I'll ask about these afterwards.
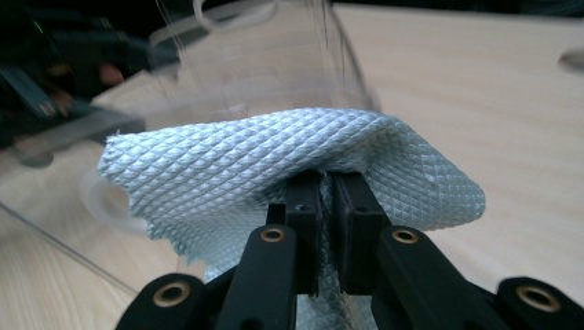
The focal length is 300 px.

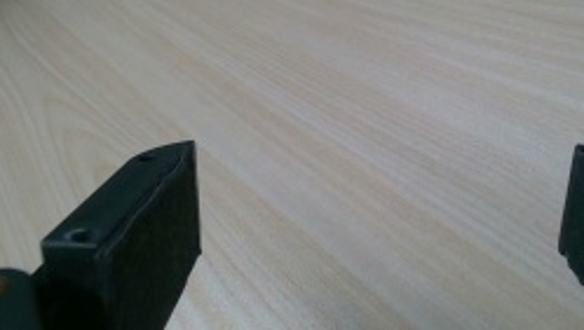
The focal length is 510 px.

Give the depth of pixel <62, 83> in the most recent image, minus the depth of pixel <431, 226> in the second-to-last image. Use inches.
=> 7.4 inches
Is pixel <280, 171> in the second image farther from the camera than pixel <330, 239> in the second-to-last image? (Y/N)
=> Y
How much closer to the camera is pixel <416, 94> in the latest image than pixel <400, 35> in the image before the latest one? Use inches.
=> 9.3 inches
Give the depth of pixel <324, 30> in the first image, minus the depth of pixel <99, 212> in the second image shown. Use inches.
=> 16.0 inches
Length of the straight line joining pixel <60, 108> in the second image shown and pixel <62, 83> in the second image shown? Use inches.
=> 0.9 inches
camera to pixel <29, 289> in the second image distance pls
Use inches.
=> 2.5 inches
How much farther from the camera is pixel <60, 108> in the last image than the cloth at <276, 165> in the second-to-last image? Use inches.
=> 7.3 inches
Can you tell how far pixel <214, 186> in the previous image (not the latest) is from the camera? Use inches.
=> 3.7 inches
